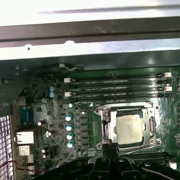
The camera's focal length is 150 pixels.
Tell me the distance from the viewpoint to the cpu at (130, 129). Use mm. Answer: 222 mm
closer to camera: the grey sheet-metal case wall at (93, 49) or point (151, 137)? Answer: the grey sheet-metal case wall at (93, 49)
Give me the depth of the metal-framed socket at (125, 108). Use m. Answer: 0.228 m
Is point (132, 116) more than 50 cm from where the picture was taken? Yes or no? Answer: no
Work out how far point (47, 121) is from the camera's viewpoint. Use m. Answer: 0.238 m
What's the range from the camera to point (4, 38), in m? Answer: 0.085 m
